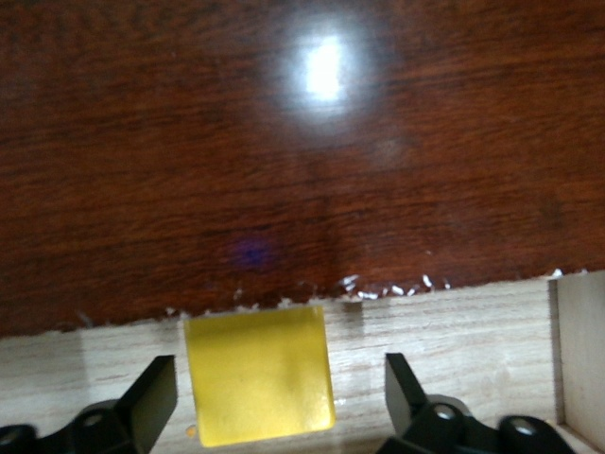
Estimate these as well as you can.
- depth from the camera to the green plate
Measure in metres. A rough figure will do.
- This photo doesn't show any green plate.
